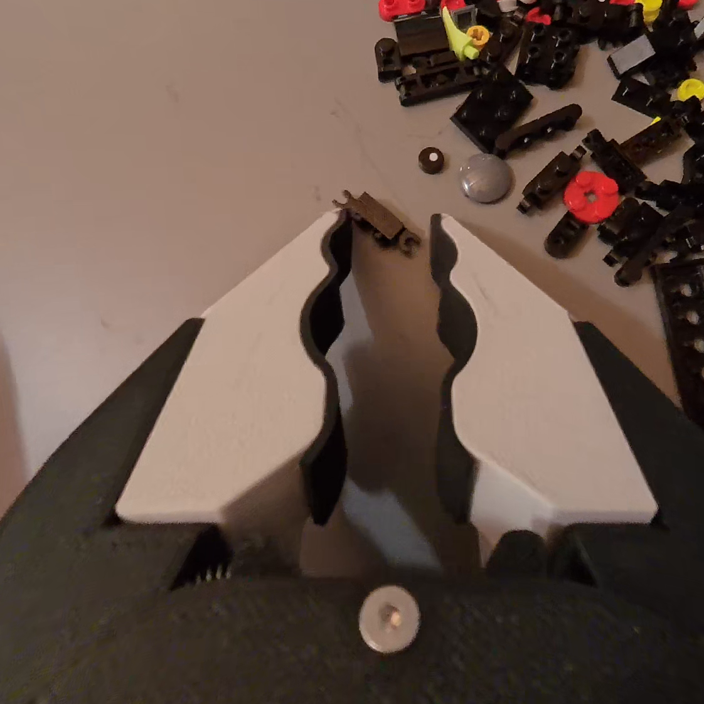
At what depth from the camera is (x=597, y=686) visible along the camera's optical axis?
0.161ft

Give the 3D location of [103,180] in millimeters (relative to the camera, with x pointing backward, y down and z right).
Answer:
(-162, -56, -78)

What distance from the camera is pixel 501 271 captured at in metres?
0.106

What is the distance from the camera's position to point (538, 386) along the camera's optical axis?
0.266 ft

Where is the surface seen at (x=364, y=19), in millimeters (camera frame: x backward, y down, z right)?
(-156, -113, 5)

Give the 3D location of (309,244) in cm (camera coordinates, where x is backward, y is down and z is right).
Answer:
(-11.8, -2.7, -0.9)

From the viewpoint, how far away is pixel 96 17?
0.545ft

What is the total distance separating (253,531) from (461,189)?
117 mm

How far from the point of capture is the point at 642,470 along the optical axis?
69mm

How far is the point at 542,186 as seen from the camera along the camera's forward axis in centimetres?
13.8

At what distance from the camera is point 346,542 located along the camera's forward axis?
14.7 centimetres

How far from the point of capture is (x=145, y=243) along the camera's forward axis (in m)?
0.159

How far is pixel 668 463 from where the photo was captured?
0.227ft

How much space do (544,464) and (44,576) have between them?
6.2 cm
